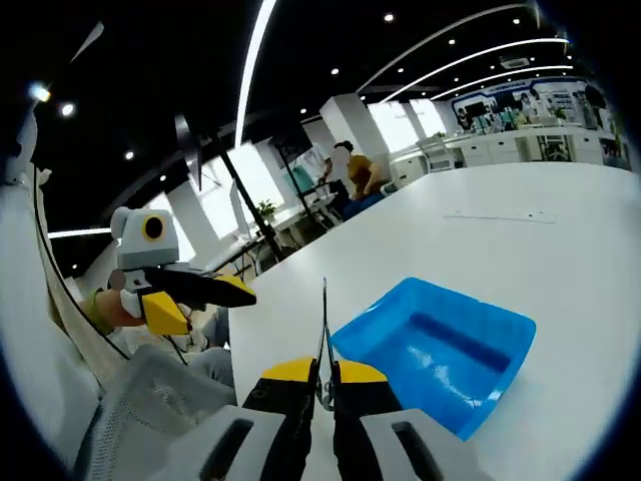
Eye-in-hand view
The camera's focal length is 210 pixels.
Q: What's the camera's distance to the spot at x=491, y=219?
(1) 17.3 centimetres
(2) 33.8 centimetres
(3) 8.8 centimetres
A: 2
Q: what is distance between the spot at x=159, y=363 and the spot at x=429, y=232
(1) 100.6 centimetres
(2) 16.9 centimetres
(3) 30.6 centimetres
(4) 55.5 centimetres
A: 4
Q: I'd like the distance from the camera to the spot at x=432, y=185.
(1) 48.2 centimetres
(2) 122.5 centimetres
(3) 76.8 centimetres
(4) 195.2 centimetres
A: 3
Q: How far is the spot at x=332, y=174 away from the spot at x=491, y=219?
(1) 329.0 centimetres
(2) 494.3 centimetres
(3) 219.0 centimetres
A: 3
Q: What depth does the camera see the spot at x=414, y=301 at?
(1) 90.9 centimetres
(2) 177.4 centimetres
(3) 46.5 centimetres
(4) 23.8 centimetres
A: 4
